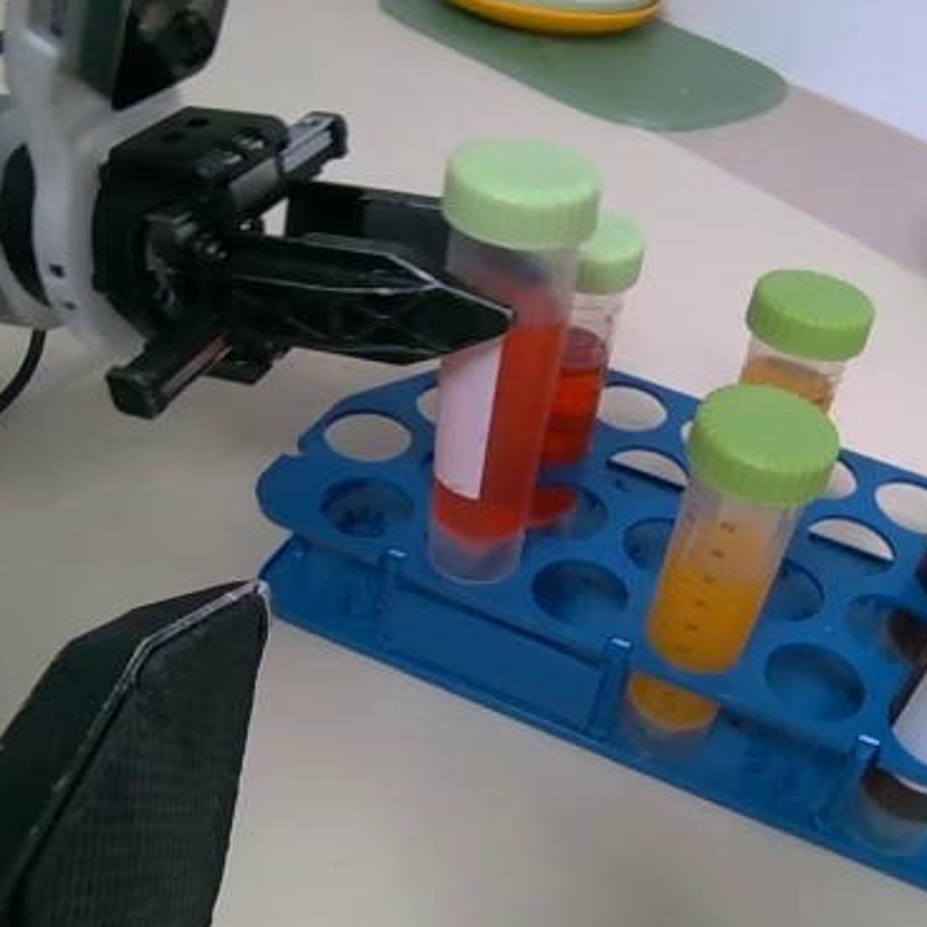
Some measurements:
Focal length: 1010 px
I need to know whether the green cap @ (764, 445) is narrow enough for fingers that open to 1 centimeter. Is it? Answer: no
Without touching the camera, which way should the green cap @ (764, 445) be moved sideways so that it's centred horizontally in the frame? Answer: left
